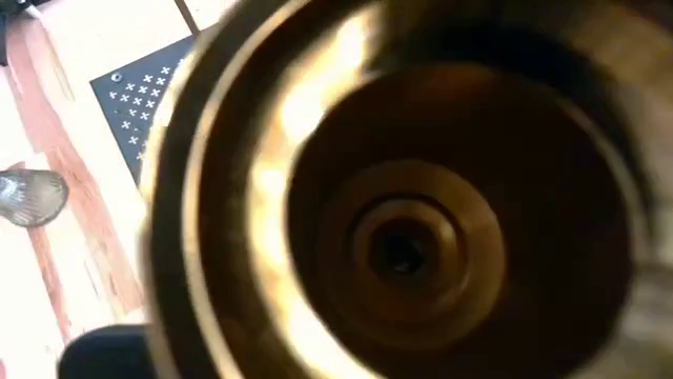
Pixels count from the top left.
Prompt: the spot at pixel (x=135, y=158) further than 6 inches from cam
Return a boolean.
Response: true

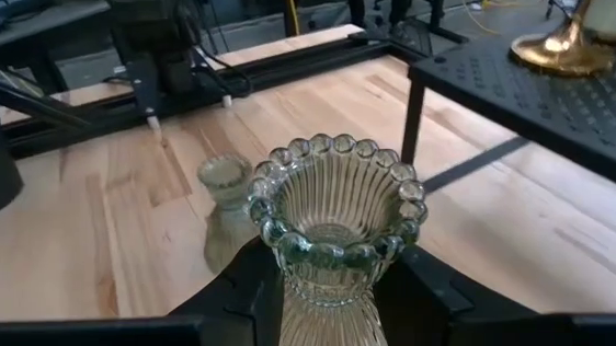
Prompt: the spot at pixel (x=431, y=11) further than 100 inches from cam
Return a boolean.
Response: true

